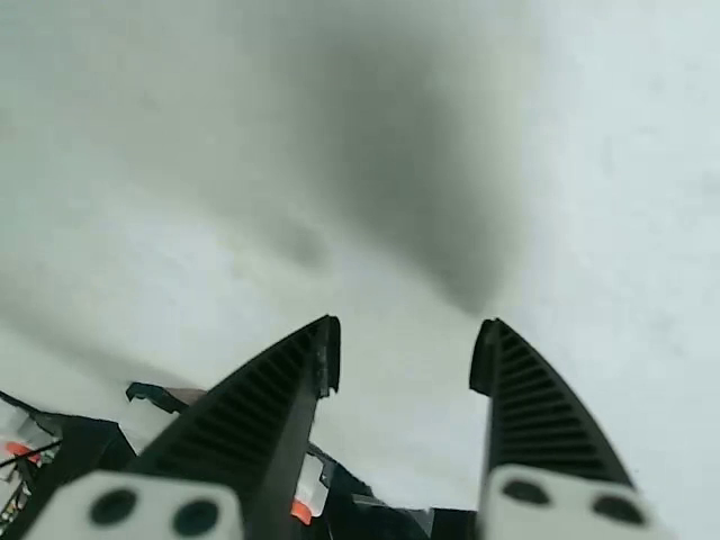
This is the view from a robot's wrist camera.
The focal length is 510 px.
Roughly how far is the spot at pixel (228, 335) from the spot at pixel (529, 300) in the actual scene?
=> Straight-line distance, the spot at pixel (228, 335) to the spot at pixel (529, 300): 11 cm.
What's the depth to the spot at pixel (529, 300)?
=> The depth of the spot at pixel (529, 300) is 12 cm.
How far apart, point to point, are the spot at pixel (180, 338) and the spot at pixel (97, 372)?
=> Straight-line distance, the spot at pixel (180, 338) to the spot at pixel (97, 372): 9 cm.
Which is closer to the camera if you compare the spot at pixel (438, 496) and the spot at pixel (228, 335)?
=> Between the spot at pixel (438, 496) and the spot at pixel (228, 335), the one closer to the camera is the spot at pixel (228, 335).
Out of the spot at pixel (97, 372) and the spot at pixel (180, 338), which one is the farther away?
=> As for the spot at pixel (97, 372) and the spot at pixel (180, 338), the farther away is the spot at pixel (97, 372).
